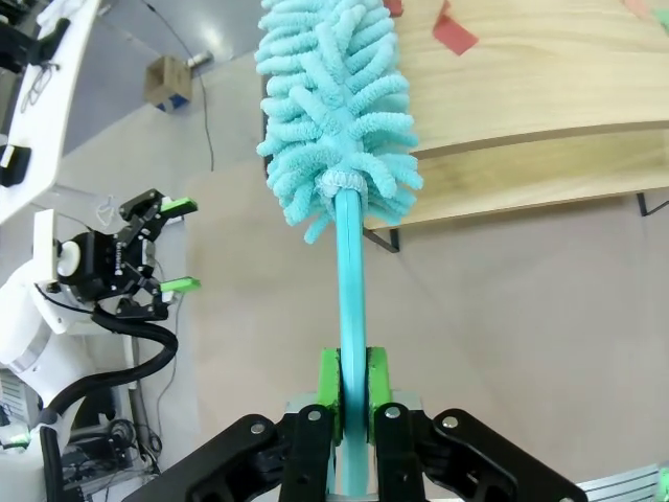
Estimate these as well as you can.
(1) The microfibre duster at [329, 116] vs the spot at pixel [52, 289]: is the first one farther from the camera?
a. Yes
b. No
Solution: b. No
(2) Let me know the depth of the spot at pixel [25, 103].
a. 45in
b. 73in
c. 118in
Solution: a. 45in
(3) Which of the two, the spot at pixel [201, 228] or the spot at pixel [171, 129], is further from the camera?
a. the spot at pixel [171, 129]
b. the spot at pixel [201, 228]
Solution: a. the spot at pixel [171, 129]
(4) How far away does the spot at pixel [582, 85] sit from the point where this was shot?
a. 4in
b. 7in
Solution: b. 7in
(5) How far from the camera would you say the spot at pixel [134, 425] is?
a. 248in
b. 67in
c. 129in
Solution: b. 67in
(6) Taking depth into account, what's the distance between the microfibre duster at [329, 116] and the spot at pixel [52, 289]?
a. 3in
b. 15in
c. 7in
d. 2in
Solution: b. 15in
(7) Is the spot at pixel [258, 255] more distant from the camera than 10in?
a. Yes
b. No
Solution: a. Yes
